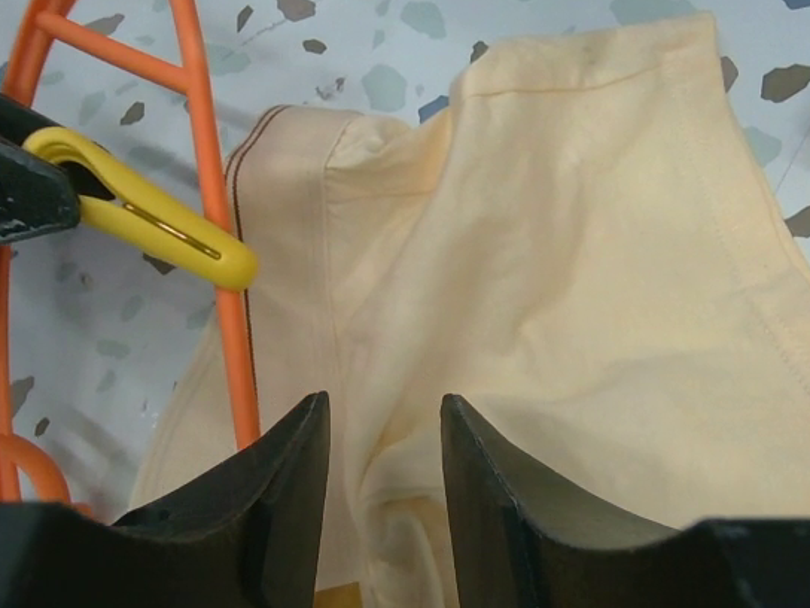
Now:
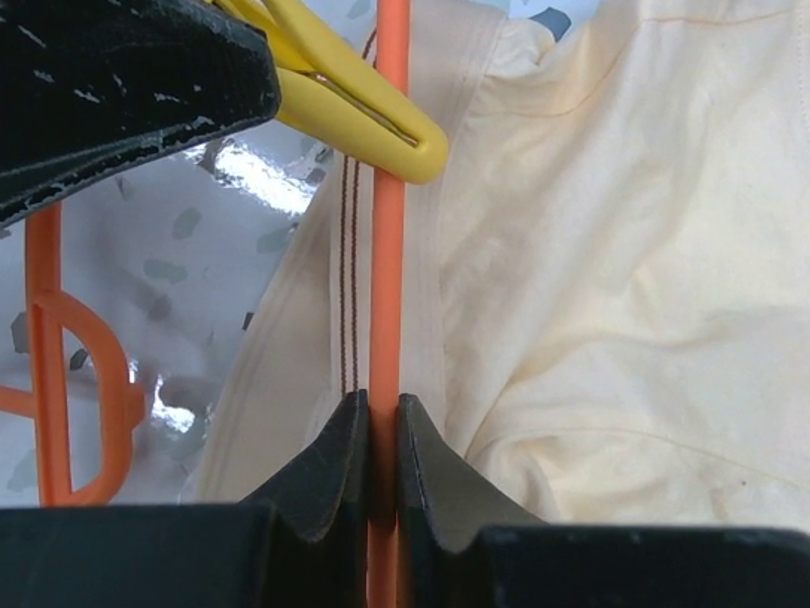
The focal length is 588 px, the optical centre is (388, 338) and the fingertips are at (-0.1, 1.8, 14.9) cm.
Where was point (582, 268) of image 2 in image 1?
[460, 331]
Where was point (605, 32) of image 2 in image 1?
[453, 110]
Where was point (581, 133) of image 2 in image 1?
[428, 204]
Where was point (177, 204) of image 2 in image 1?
[126, 293]
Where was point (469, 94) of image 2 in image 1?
[317, 186]
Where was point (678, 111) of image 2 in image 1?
[528, 171]
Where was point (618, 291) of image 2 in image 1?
[506, 350]
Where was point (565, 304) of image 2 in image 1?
[451, 368]
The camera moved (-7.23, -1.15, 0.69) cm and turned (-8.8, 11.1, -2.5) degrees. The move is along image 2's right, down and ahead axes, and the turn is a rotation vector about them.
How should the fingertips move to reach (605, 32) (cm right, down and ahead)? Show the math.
Match in image 1: (453, 110)
Lens distortion: small
Corrected for the turn = (453, 110) rotated by (8.8, -11.1, 2.5) degrees = (352, 1)
Parallax in x = 352 - 605 = -253 px
Pixels from centre = 352 - 388 = -36 px
Depth = (focal length * move right - pixels from centre * move ahead) / parallax = (588 * (-7.23) - (-36) * 0.69) / (-253) = (-4251.24 - (-24.84)) / (-253) = -4226.4 / (-253) = 16.7 cm
Right of the camera = (x - centre x) * depth / focal length = (605 - 388) * 16.7 / 588 = 6.2 cm
Down from the camera = (y - centre y) * depth / focal length = (32 - 338) * 16.7 / 588 = -8.7 cm
Offset = (right, down, depth) - fingertips = (6.2, -8.7, 16.7) - (-0.1, 1.8, 14.9) = (6.3, -10.5, 1.8) cm
Between the fingers? no
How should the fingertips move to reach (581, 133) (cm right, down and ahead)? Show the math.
Match in image 1: (428, 204)
Lens distortion: small
Corrected for the turn = (428, 204) rotated by (8.8, -11.1, 2.5) degrees = (321, 103)
Parallax in x = 321 - 581 = -260 px
Pixels from centre = 321 - 388 = -67 px
Depth = (focal length * move right - pixels from centre * move ahead) / parallax = (588 * (-7.23) - (-67) * 0.69) / (-260) = (-4251.24 - (-46.23)) / (-260) = -4205.01 / (-260) = 16.2 cm
Right of the camera = (x - centre x) * depth / focal length = (581 - 388) * 16.2 / 588 = 5.3 cm
Down from the camera = (y - centre y) * depth / focal length = (133 - 338) * 16.2 / 588 = -5.6 cm
Offset = (right, down, depth) - fingertips = (5.3, -5.6, 16.2) - (-0.1, 1.8, 14.9) = (5.4, -7.4, 1.3) cm
Between the fingers? no
